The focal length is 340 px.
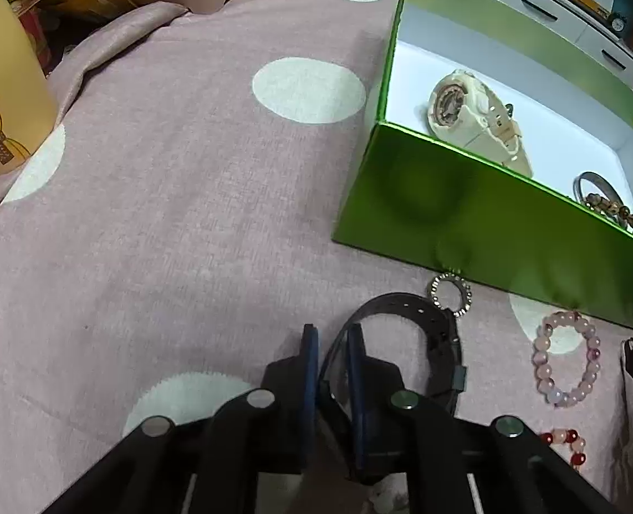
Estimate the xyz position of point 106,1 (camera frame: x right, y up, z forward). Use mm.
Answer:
(-181, 211, 183)

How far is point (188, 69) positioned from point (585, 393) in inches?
12.49

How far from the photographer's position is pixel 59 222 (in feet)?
0.441

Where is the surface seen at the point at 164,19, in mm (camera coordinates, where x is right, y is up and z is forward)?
(-125, 190, 205)

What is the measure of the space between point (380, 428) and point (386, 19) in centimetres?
32.7

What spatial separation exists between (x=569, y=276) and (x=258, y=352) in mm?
143

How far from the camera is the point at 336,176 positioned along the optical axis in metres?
0.170

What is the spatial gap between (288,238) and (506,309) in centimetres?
11.4

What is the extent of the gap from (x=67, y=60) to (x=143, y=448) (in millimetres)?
261

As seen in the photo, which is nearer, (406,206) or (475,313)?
(406,206)

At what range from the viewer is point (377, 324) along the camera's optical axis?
141 mm

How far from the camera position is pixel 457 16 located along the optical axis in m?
0.199

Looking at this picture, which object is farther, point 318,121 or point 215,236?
point 318,121

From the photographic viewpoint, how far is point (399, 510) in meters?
0.103

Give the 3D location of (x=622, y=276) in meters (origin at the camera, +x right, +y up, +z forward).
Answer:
(0.145, -0.011, 0.112)

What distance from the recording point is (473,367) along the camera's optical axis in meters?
0.138

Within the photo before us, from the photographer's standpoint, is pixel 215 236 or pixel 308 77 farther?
pixel 308 77

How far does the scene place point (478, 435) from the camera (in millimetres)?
66

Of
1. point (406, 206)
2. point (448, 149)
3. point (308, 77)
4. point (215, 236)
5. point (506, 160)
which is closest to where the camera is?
point (448, 149)

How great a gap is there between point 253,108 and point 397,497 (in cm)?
20.8

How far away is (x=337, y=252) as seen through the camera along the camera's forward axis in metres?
0.152

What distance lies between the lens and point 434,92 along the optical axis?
0.181 m

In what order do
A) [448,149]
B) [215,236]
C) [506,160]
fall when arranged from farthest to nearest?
[506,160]
[215,236]
[448,149]
